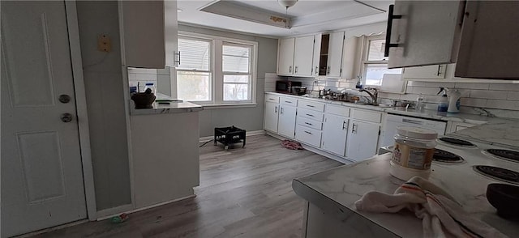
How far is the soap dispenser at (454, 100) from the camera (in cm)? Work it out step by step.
Edge pixels: (453, 89), (453, 113)
True span ≈ 28.5 cm
Span in the image = 113 - 89 = 24 px
Focal length ≈ 250 px
Distance from the camera = focal length * true span / span in the image = 250 * 28.5 / 24 = 296.9 cm
